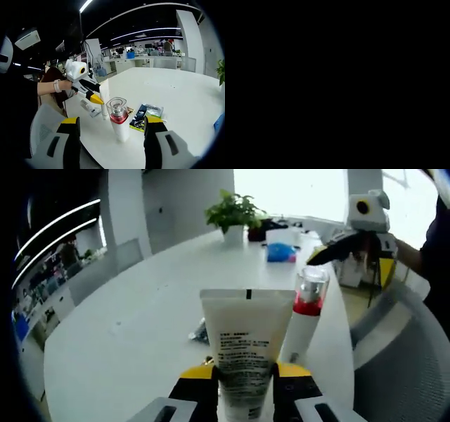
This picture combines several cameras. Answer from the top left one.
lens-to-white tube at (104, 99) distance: 24.5 centimeters.
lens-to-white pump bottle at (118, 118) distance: 15.0 centimeters.
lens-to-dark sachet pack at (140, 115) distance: 29.0 centimeters.
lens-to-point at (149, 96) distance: 39.9 centimeters.
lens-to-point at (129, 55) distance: 279.7 centimeters.
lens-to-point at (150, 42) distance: 433.7 centimeters.
